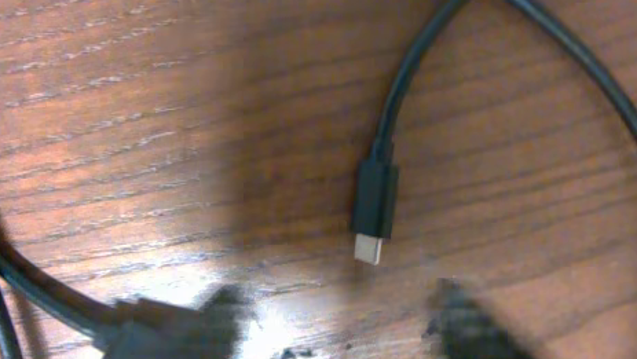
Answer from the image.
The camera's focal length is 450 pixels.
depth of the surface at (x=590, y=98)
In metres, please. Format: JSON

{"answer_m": 0.129}

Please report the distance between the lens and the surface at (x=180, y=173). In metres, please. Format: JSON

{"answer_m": 0.124}

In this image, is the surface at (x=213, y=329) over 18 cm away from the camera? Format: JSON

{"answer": false}

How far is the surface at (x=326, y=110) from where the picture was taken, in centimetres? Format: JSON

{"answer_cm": 12.5}

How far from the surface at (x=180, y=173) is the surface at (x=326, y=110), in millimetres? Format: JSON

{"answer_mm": 44}

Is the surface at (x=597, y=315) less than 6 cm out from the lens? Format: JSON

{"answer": false}

